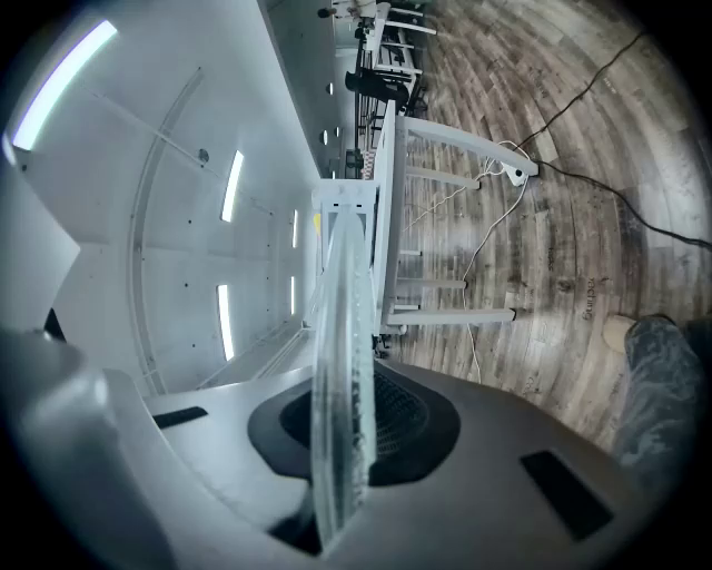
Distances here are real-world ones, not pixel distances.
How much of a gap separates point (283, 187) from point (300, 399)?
535.7 cm

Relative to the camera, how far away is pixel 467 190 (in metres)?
1.06

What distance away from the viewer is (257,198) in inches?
142.47

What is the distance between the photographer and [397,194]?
50.5cm

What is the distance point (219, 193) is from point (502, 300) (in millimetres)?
4291

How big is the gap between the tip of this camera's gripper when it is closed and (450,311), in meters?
0.73

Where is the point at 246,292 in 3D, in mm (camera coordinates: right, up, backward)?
(-2809, -280, -3799)

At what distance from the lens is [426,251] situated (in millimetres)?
1875

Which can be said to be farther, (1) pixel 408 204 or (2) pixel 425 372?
(1) pixel 408 204

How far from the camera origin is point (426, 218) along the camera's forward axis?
1865 millimetres

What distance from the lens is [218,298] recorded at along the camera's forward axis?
2.10m

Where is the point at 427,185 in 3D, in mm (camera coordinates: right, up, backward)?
(834, 1141, -1763)

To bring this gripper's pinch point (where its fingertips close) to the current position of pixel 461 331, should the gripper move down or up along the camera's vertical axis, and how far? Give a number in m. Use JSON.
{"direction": "down", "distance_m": 0.337}

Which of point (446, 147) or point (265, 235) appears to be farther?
point (265, 235)

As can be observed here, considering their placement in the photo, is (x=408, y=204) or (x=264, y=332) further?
(x=264, y=332)

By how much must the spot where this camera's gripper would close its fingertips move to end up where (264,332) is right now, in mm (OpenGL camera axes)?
(-2793, -1481, -4450)

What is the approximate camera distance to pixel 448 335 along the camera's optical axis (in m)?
1.33

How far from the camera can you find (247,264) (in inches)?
149.02

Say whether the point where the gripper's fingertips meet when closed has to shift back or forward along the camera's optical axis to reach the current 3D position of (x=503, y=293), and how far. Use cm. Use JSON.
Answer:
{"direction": "forward", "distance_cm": 67.1}

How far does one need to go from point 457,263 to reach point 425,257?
25.98 inches

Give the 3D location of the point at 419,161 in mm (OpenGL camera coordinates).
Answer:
(856, 1640, -1956)

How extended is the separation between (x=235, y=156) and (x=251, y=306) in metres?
3.48

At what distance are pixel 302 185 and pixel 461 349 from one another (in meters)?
4.96

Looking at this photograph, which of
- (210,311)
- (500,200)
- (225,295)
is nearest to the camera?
(500,200)

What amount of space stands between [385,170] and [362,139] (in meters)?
3.74

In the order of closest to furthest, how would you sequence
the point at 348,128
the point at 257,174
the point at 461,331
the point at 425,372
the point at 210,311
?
the point at 425,372
the point at 461,331
the point at 210,311
the point at 257,174
the point at 348,128

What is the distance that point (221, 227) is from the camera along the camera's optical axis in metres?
2.79
